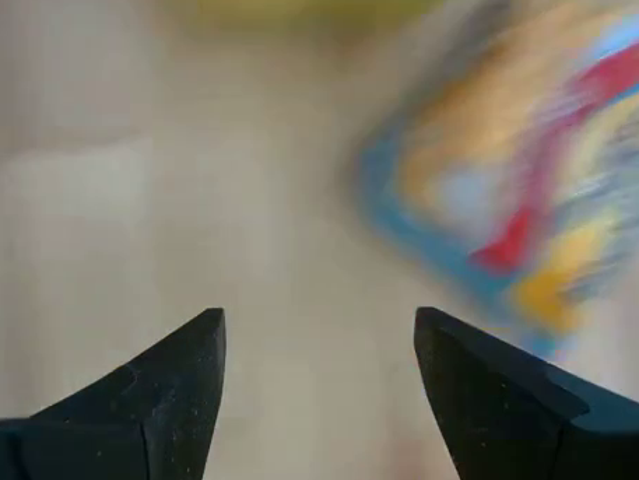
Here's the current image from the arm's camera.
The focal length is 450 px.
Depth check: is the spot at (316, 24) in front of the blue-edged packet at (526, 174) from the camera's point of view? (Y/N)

Y

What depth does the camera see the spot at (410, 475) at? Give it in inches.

7.4 in

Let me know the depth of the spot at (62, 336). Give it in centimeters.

14.4 cm

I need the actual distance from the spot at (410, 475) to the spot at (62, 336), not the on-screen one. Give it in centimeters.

14.6 cm

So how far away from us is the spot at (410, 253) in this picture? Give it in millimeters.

191 mm

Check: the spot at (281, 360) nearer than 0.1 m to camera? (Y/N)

N

